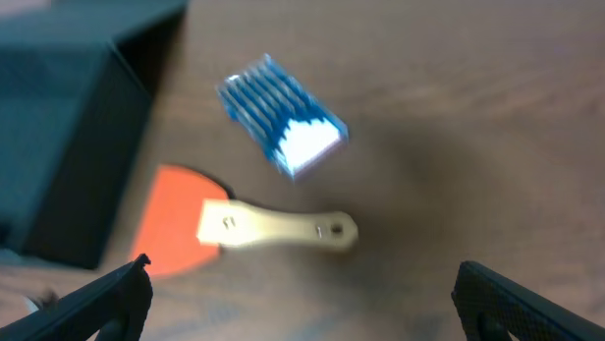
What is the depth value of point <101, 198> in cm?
26.5cm
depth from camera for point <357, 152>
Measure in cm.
30.3cm
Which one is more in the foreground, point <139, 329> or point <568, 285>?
point <139, 329>
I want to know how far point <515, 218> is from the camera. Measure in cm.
26.8cm
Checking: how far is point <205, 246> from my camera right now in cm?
25.9cm
